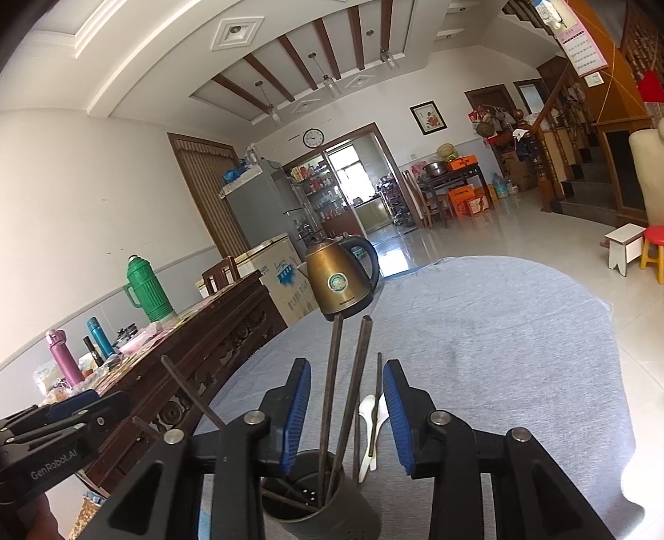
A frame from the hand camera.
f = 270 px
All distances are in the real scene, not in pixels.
- Q: distance between the point at (347, 325) and the point at (260, 325)?
- 46.4 centimetres.
- What's the camera depth reading for the point at (248, 285)?
- 102.6 centimetres.
- Tell me the distance between the camera and the point at (386, 447).
- 27.4 centimetres.
- From the camera, how far is the point at (304, 196)?
- 445.9 centimetres.
- Out of the point at (431, 245) and the point at (260, 325), which one is the farther away?
- The point at (431, 245).
- From where this photo was taken, how far away is the point at (462, 121)?
- 395.4 centimetres.
- What depth would a depth sensor at the camera report for the point at (347, 325)?
- 67.8 centimetres.
- Can you measure the point at (304, 196) to the point at (248, 285)?
- 367.2 centimetres.
